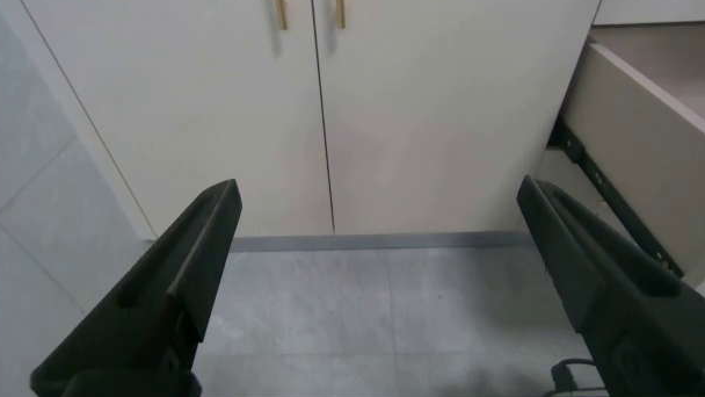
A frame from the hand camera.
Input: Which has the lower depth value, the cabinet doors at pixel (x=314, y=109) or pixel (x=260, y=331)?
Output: cabinet doors at pixel (x=314, y=109)
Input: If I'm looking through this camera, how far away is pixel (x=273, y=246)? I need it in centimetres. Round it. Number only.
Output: 97
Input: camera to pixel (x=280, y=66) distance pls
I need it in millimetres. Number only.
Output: 593
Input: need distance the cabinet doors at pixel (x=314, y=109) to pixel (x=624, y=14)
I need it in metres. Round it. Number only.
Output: 0.50
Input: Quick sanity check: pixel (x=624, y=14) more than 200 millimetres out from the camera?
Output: yep
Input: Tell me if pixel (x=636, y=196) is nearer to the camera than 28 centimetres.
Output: nope
